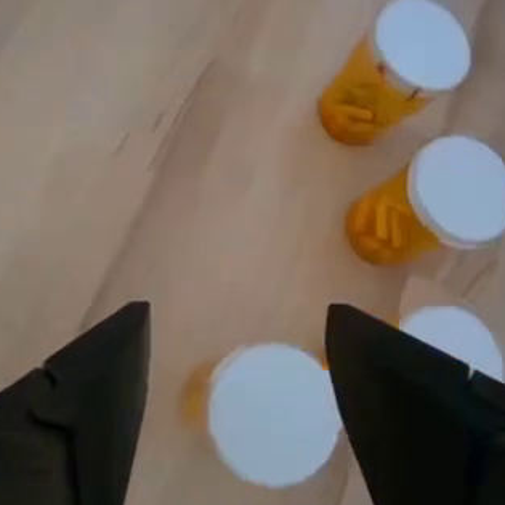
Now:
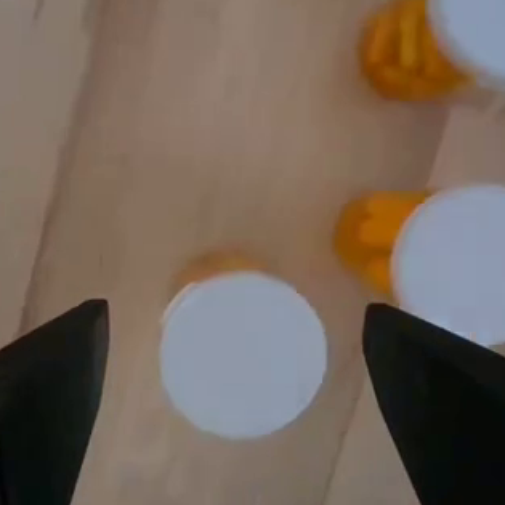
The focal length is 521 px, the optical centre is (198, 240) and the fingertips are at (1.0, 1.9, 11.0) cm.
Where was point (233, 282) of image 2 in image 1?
[264, 351]
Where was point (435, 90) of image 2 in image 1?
[398, 260]
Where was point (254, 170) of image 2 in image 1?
[264, 296]
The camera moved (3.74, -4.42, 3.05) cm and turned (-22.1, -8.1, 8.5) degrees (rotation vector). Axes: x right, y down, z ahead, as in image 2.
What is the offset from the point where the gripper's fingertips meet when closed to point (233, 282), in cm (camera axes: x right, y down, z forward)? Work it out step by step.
Same point in image 1: (264, 351)
Lens distortion: small
Corrected for the turn = (264, 351) rotated by (22.1, 8.1, -8.5) degrees = (342, 131)
Parallax in y = 131 − 282 = -151 px
Pixels from centre = 131 − 240 = -109 px
Depth = (focal length × move down − pixels from centre × move ahead) ÷ parallax = (521 × (-4.42) − (-109) × 3.05) ÷ (-151) = (-2302.82 − (-332.45)) ÷ (-151) = -1970.37 ÷ (-151) = 13.0 cm
Right of the camera = (x − centre x) × depth ÷ focal length = (233 − 198) × 13.0 ÷ 521 = 0.9 cm
Down from the camera = (y − centre y) × depth ÷ focal length = (282 − 240) × 13.0 ÷ 521 = 1.0 cm
From the fingertips = (right, down, depth) − fingertips = (0.9, 1.0, 13.0) − (1.0, 1.9, 11.0) = (-0.1, -0.9, 2.0) cm
Between the fingers? no
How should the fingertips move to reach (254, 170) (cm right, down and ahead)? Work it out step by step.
Same point in image 1: (264, 296)
Lens distortion: small
Corrected for the turn = (264, 296) rotated by (22.1, 8.1, -8.5) degrees = (338, 73)
Parallax in y = 73 − 170 = -97 px
Pixels from centre = 73 − 240 = -167 px
Depth = (focal length × move down − pixels from centre × move ahead) ÷ parallax = (521 × (-4.42) − (-167) × 3.05) ÷ (-97) = (-2302.82 − (-509.35)) ÷ (-97) = -1793.47 ÷ (-97) = 18.5 cm
Right of the camera = (x − centre x) × depth ÷ focal length = (254 − 198) × 18.5 ÷ 521 = 2.0 cm
Down from the camera = (y − centre y) × depth ÷ focal length = (170 − 240) × 18.5 ÷ 521 = -2.5 cm
From the fingertips = (right, down, depth) − fingertips = (2.0, -2.5, 18.5) − (1.0, 1.9, 11.0) = (1.0, -4.4, 7.5) cm
Between the fingers? no
